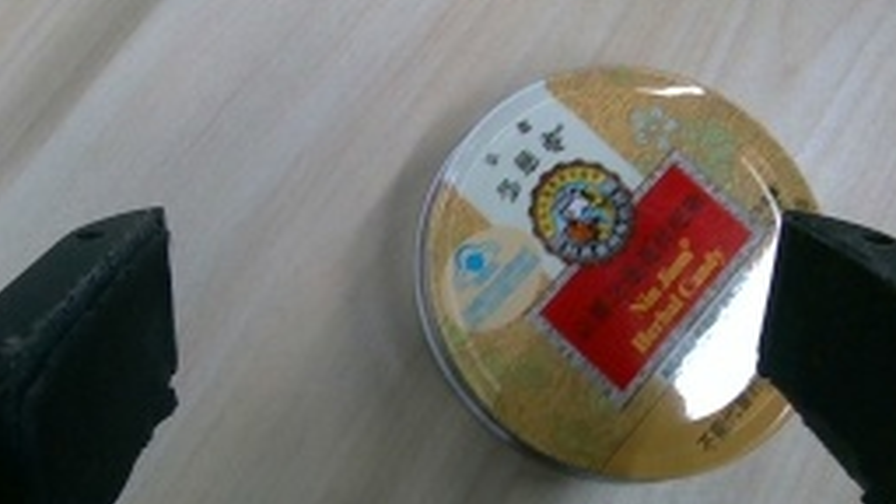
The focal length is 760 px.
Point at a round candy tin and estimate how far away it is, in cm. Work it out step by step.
Position in the image: (617, 187)
Opposite edges: (583, 470), (637, 71)
Size in the image = sqrt((637 - 583)**2 + (470 - 71)**2) = 403 px
True size ~ 6.8 cm
Depth = focal length * true size / size in the image = 760 * 6.8 / 403 = 12.8 cm
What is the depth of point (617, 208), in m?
0.129
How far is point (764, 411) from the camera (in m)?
0.122
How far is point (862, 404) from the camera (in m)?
0.080
